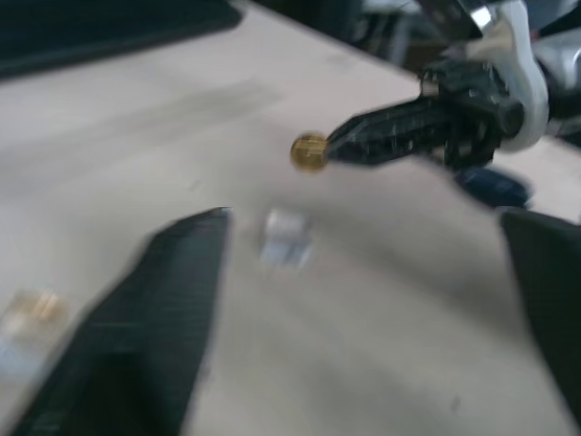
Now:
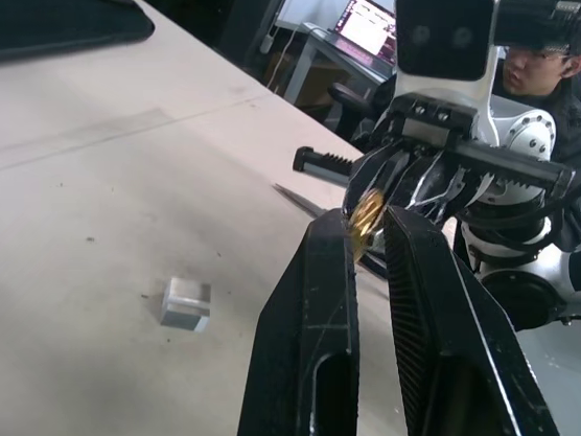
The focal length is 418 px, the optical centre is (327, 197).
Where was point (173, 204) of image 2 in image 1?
[270, 155]
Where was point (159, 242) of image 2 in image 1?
[257, 187]
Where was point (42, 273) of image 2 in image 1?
[150, 214]
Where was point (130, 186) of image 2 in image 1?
[228, 142]
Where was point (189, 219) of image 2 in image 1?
[286, 167]
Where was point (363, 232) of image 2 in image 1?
moved
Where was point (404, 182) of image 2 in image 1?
moved
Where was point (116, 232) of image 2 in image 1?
[216, 180]
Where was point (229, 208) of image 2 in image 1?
hidden
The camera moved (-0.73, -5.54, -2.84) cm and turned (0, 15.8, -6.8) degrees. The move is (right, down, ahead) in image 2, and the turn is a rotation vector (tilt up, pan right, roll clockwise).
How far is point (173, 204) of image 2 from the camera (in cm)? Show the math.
Same point in image 1: (270, 155)
Lens distortion: small
With the camera's turn undone = (270, 155) rotated by (0, -15.8, 6.8) degrees = (151, 137)
Disparity in y = 137 - 204 = -67 px
Pixels from centre = 137 - 197 = -60 px
Depth = (focal length × move down - pixels from centre × move ahead) / disparity = (418 × (-5.54) - (-60) × (-2.84)) / (-67) = (-2315.72 - 170.4) / (-67) = -2486.12 / (-67) = 37.1 cm
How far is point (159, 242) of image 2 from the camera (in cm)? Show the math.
Same point in image 1: (257, 187)
Lens distortion: small
With the camera's turn undone = (257, 187) rotated by (0, -15.8, 6.8) degrees = (132, 170)
Disparity in y = 170 - 242 = -72 px
Pixels from centre = 170 - 197 = -27 px
Depth = (focal length × move down - pixels from centre × move ahead) / disparity = (418 × (-5.54) - (-27) × (-2.84)) / (-72) = (-2315.72 - 76.68) / (-72) = -2392.4 / (-72) = 33.2 cm
